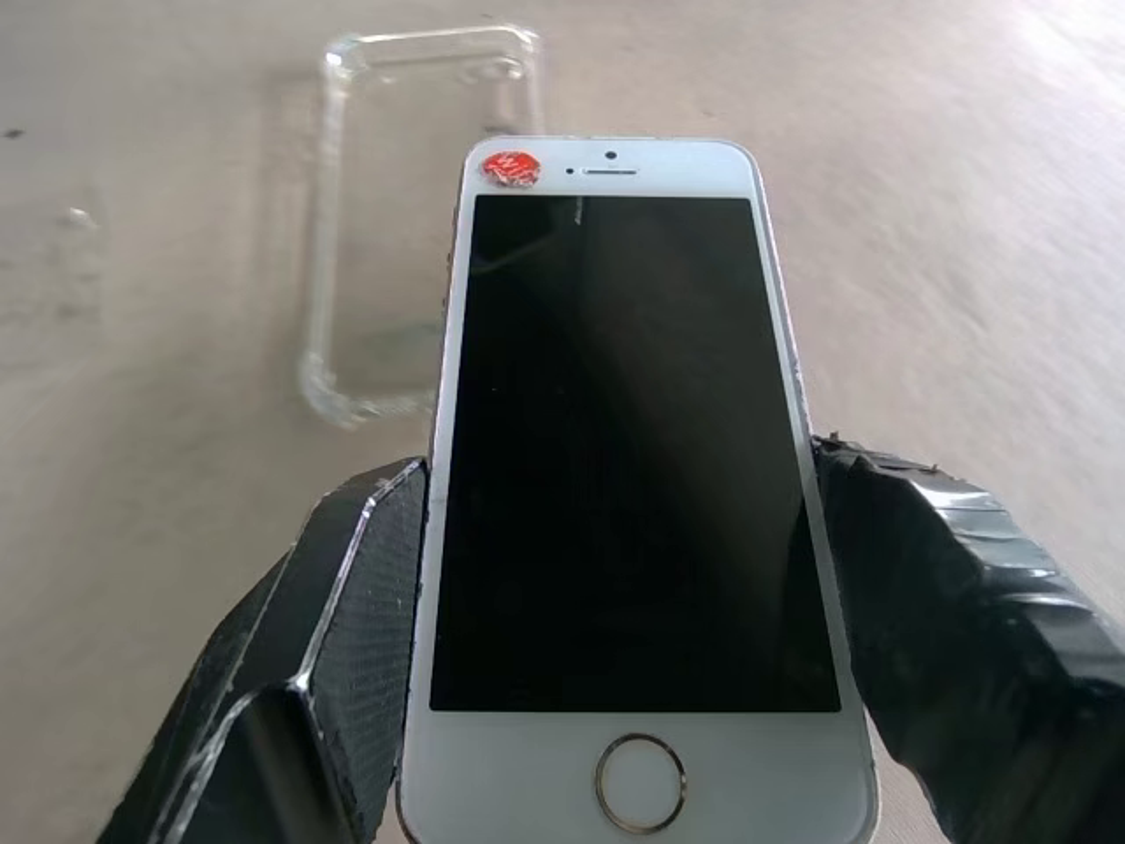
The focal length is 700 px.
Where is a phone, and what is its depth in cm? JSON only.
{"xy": [624, 458], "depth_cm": 9.8}
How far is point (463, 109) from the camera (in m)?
0.19
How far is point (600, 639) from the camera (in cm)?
8.5
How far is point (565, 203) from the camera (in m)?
0.12
